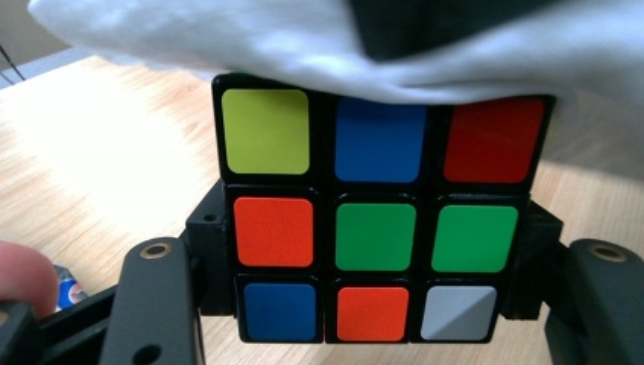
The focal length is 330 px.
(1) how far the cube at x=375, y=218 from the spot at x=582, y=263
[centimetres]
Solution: About 3.9 centimetres
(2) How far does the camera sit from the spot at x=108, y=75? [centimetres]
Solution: About 37.9 centimetres
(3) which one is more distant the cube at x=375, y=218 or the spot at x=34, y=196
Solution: The spot at x=34, y=196
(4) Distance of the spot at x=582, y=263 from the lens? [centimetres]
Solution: About 6.1 centimetres
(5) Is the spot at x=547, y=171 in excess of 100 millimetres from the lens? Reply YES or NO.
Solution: YES
